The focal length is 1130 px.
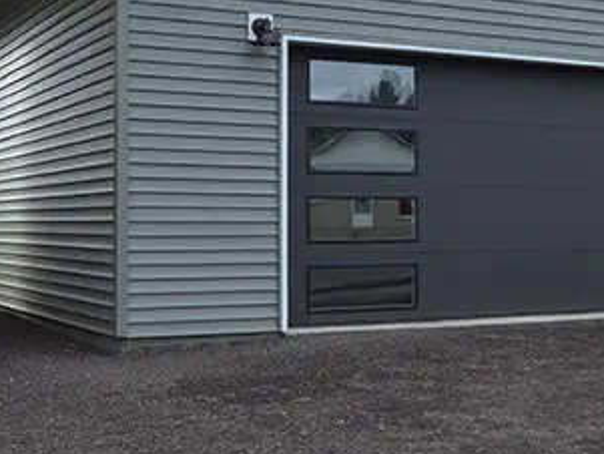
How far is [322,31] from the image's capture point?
8966 mm

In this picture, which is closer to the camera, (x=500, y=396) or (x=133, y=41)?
(x=500, y=396)

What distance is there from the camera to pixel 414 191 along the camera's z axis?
9.40 metres

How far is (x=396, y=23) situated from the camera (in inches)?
363

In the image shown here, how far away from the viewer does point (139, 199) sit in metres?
8.45

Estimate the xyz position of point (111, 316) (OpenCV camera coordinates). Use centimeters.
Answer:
(-139, 66, 852)

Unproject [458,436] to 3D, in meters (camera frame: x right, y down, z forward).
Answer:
(0.77, 1.04, 5.51)

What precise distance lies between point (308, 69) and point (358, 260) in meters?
1.59

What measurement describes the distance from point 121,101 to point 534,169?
3.71m

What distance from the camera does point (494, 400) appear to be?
6358 mm

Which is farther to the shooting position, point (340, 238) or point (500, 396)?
point (340, 238)

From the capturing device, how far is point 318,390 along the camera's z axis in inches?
265

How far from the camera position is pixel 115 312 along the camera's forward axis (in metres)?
8.41

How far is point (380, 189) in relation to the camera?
9.28 metres

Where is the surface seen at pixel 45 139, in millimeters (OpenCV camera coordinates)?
(-2314, -793, 10591)

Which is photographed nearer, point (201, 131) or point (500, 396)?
point (500, 396)

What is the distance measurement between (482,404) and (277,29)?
3796 millimetres

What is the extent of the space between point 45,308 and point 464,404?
547 cm

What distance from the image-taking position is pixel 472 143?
9642 mm

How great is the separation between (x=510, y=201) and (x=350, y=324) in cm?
185

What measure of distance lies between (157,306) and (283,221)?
1.17 metres
